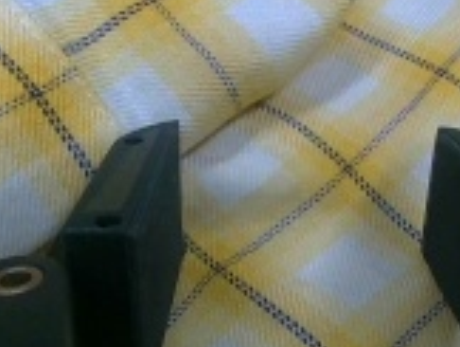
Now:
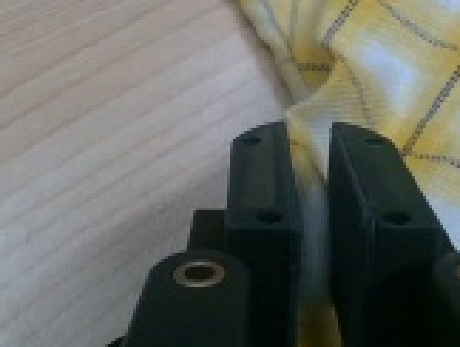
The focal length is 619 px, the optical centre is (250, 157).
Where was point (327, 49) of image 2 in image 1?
out of view
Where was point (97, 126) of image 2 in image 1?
out of view
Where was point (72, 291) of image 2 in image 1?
out of view
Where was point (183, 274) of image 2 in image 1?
on the gripper
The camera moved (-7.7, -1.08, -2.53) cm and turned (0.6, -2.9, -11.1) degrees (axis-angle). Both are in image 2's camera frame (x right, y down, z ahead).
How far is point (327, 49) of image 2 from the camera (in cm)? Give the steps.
Match in image 1: out of view, so can't triangulate
Depth by eye ~ 13.9 cm
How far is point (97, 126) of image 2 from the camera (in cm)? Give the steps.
Match in image 1: out of view, so can't triangulate
Depth by eye ~ 14.0 cm
